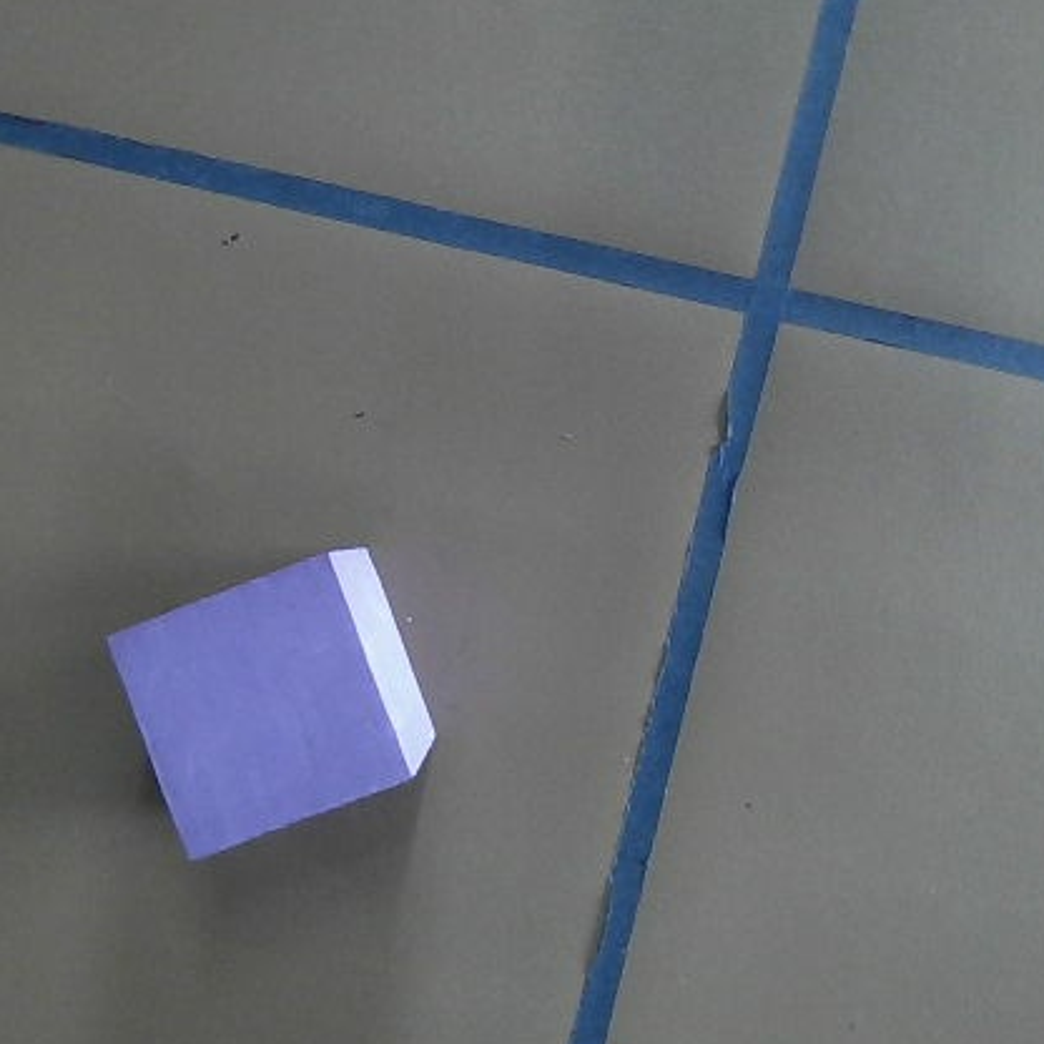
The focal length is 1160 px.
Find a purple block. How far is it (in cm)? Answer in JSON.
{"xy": [269, 734], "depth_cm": 28.4}
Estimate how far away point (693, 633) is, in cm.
34.3
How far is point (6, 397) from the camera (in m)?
0.347
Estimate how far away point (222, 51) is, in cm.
34.4
